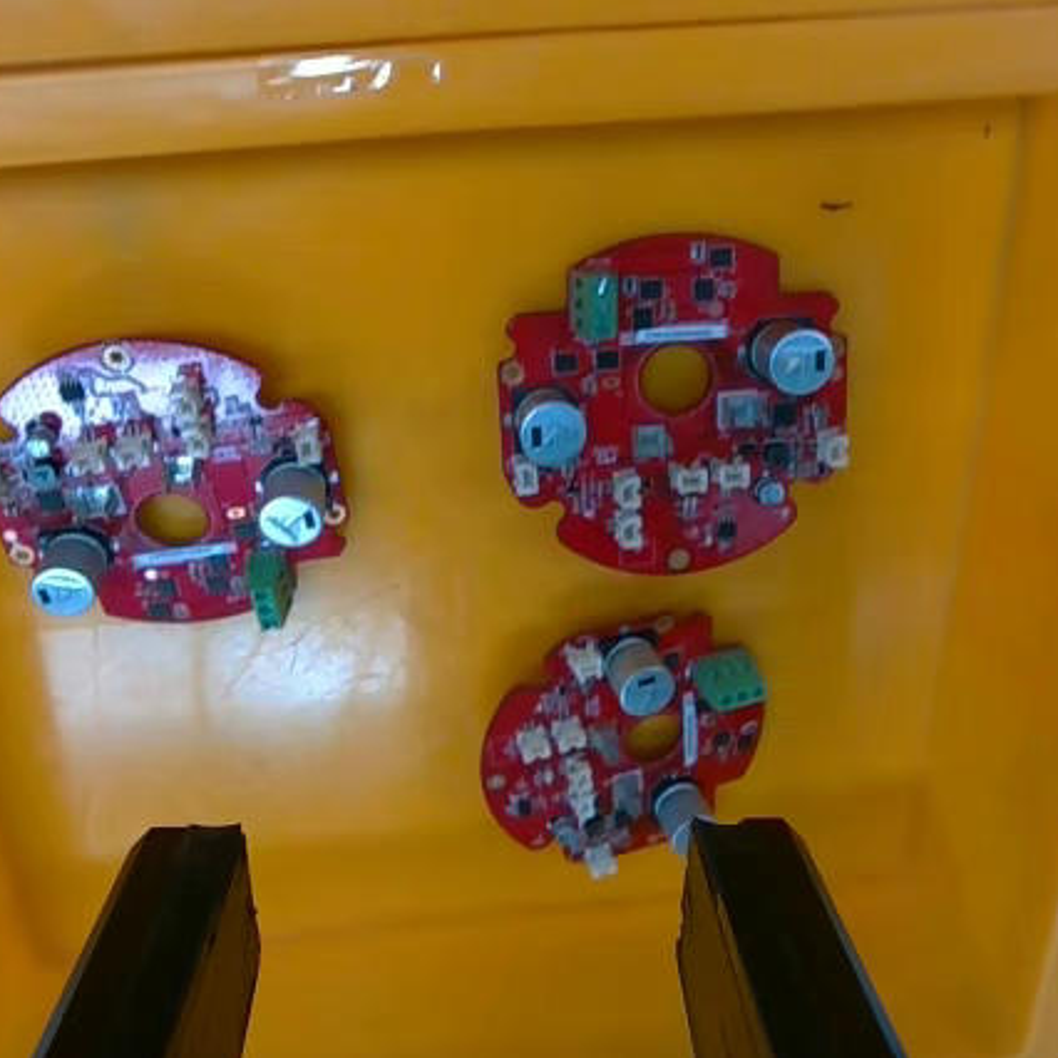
Input: need width of the smallest-looking board
A) 0.03 m
B) 0.05 m
C) 0.09 m
Output: C
